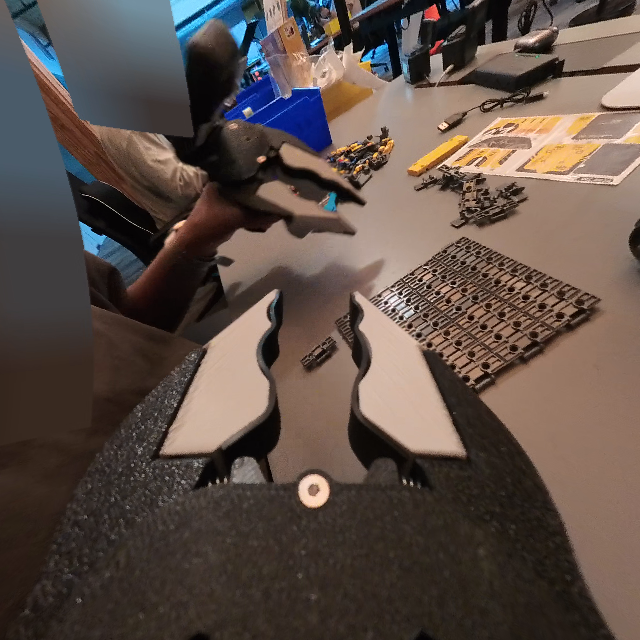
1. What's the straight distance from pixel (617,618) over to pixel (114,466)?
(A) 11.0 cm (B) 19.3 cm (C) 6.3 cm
B
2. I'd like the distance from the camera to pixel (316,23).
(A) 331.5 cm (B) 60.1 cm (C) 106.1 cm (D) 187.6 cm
A
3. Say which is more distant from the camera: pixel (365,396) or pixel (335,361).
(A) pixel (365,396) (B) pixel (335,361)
B
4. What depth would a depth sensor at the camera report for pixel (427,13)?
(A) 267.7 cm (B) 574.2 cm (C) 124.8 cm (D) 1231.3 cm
A
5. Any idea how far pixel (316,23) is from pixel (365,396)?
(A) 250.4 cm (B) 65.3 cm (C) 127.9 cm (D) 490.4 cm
D
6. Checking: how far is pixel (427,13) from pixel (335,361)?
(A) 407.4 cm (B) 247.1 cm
A
